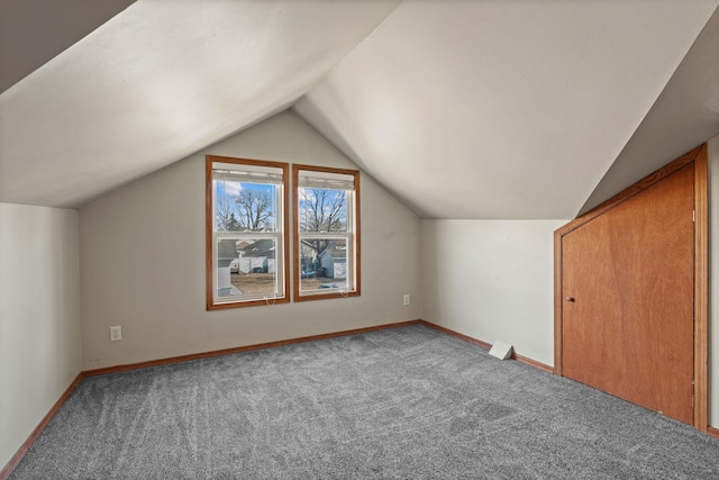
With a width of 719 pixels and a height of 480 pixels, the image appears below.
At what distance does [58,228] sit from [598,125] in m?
3.52

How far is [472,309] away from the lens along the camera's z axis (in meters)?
4.02

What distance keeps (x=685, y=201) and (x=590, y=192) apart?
51 centimetres

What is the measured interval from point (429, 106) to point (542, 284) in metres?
1.87

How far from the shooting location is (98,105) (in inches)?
50.1

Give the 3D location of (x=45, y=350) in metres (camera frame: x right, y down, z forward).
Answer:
(-1.97, 0.69, 2.34)

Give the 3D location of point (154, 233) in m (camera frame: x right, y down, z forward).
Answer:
(-1.83, -0.06, 3.33)

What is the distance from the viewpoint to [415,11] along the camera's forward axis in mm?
2008

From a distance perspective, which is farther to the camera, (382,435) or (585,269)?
(585,269)

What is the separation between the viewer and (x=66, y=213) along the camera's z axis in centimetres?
282

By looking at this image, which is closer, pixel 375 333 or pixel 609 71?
pixel 609 71

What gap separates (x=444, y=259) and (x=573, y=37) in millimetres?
2932

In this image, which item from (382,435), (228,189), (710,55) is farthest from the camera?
(228,189)

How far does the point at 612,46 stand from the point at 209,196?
127 inches

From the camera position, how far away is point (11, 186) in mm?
1638

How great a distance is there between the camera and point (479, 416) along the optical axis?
7.98 ft

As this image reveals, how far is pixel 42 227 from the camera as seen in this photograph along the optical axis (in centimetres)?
232

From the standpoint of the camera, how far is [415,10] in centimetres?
200

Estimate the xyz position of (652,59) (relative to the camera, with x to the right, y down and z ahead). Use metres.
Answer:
(1.26, -0.78, 1.61)

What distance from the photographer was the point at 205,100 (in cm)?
191

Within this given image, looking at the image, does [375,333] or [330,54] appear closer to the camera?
[330,54]

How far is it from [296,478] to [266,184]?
279cm

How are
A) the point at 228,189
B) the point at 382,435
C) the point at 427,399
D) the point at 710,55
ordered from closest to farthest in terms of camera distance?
the point at 710,55 < the point at 382,435 < the point at 427,399 < the point at 228,189
